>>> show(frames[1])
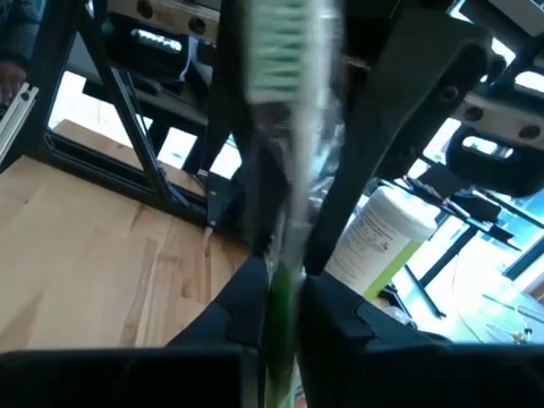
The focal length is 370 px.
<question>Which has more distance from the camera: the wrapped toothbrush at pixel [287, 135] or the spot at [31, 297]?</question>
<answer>spot at [31, 297]</answer>
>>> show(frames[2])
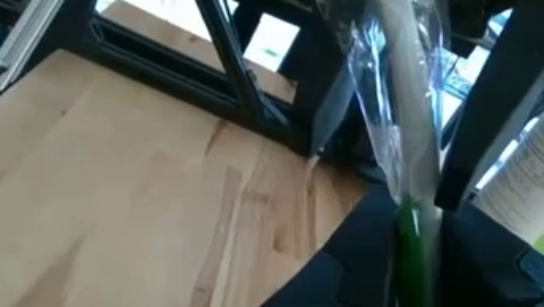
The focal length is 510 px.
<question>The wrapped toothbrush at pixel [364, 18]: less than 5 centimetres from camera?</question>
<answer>No.</answer>
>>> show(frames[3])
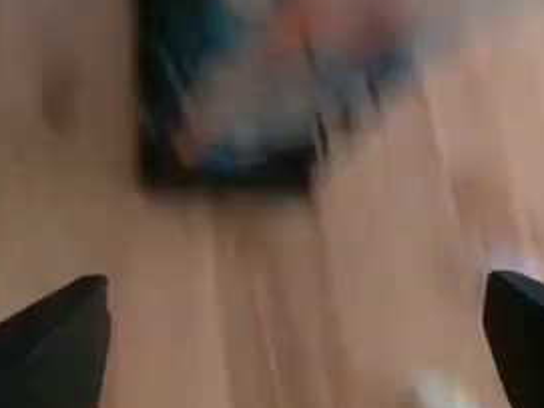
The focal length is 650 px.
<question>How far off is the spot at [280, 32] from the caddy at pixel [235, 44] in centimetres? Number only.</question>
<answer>1.9</answer>
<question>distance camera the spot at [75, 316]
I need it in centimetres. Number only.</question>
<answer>8.7</answer>
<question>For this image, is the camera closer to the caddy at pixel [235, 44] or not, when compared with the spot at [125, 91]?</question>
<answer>Yes.</answer>
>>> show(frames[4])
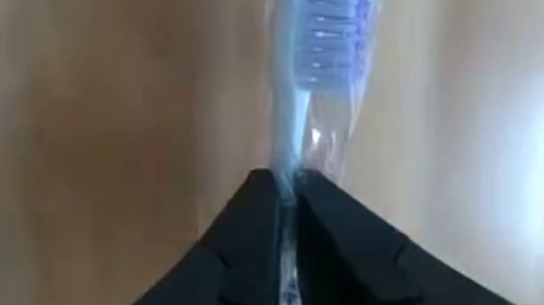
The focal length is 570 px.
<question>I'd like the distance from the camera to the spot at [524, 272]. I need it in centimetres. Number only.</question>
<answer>14.5</answer>
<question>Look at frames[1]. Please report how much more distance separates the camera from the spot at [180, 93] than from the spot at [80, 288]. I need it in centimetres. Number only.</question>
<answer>57.3</answer>
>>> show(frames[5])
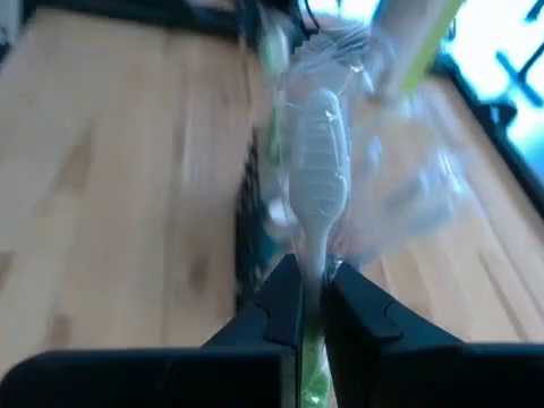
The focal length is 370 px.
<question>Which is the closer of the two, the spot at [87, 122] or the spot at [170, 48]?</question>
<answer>spot at [87, 122]</answer>
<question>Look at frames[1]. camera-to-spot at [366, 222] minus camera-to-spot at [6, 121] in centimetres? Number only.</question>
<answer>12.1</answer>
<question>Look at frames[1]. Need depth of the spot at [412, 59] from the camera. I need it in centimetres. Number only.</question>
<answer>10.7</answer>
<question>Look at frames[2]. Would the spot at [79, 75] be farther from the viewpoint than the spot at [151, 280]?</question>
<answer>Yes.</answer>
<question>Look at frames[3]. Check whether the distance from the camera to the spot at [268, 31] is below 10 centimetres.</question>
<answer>No.</answer>
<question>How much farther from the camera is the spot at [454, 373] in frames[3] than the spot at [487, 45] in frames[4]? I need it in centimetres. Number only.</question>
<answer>16.2</answer>
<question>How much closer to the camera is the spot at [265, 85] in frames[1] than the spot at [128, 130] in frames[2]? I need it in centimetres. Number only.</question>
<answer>44.7</answer>
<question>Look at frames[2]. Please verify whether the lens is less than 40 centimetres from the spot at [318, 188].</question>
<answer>No.</answer>
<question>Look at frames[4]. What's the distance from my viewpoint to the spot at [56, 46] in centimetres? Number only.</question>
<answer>9.4</answer>
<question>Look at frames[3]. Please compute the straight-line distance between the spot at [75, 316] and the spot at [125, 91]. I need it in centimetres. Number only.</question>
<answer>22.1</answer>
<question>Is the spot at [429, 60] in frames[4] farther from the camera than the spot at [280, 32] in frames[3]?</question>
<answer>No.</answer>
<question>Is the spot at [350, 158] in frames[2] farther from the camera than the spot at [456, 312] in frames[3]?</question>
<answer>Yes.</answer>
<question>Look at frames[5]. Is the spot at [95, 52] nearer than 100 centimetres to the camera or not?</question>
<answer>Yes.</answer>
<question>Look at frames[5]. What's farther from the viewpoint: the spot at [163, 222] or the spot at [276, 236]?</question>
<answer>spot at [163, 222]</answer>
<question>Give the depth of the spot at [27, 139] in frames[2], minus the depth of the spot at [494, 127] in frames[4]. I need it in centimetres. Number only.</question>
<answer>33.4</answer>
